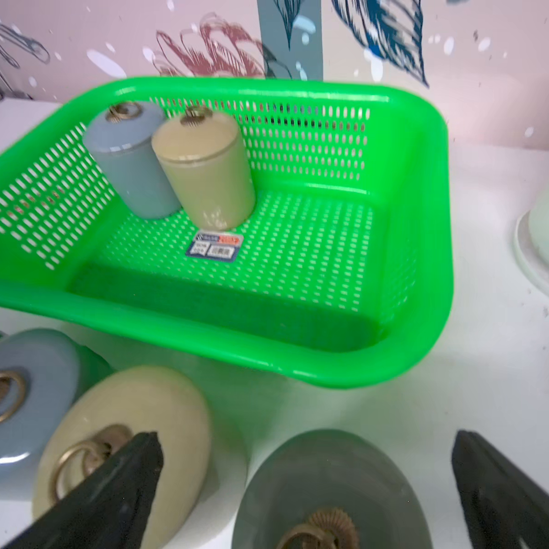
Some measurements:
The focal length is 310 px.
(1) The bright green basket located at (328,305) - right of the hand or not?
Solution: Yes.
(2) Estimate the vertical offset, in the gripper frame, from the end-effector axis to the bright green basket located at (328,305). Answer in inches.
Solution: Down by 2.3 inches.
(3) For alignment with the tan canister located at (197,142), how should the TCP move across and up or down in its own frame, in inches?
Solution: Left by 3.7 inches, up by 2.5 inches.
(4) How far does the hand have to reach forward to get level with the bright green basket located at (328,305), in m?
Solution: 0.169 metres.
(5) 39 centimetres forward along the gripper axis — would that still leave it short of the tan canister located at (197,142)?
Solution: No.
